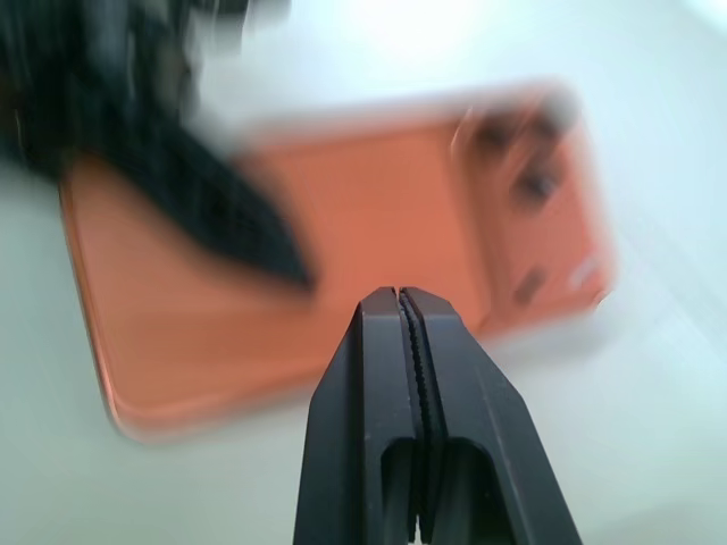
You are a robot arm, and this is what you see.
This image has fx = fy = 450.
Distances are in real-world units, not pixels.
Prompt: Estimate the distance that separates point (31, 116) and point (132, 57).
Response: That's roughly 1.2 inches.

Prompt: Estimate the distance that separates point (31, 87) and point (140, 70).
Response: That's roughly 1.1 inches.

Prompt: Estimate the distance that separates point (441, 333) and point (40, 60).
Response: That's roughly 4.8 inches.

